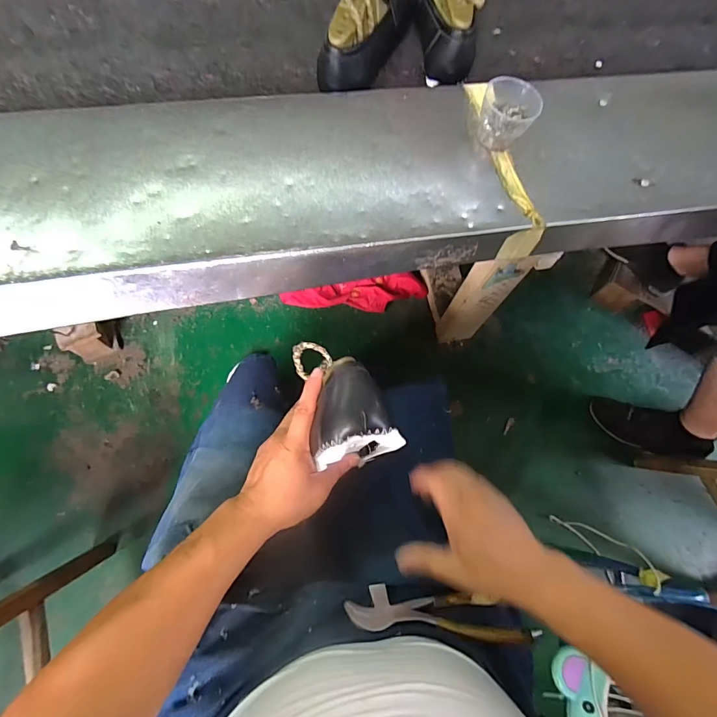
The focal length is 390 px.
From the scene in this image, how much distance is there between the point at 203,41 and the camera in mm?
553

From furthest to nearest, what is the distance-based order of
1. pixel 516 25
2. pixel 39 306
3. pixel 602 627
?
pixel 516 25 → pixel 39 306 → pixel 602 627

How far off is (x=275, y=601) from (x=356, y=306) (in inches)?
33.53

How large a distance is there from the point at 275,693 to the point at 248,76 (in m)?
0.700

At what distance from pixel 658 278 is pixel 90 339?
4.928 ft

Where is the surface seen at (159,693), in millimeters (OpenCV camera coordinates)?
(-154, 259, 303)

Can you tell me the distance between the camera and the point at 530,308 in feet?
3.733

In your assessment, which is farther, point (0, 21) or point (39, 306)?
point (0, 21)

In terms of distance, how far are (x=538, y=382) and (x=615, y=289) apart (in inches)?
14.58

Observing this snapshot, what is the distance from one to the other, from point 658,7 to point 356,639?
104.3 centimetres

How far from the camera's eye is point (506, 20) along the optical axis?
611mm

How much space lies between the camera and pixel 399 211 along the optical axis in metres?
0.424

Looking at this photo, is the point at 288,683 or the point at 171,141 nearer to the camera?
the point at 288,683

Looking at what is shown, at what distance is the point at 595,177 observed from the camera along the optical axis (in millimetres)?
469

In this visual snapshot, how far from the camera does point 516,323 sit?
3.734ft

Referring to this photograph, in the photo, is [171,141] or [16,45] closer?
[171,141]

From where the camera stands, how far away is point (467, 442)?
1049 mm

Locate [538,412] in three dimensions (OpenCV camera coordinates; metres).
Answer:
(0.491, 0.148, 1.068)

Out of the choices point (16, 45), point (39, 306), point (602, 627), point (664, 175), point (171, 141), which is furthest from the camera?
point (16, 45)

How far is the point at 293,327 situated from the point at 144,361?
16.16 inches

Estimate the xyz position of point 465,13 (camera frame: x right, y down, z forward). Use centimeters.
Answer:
(13.6, -43.8, 49.8)

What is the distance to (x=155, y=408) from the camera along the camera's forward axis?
1.014 m

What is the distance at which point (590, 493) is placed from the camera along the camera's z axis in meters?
1.007
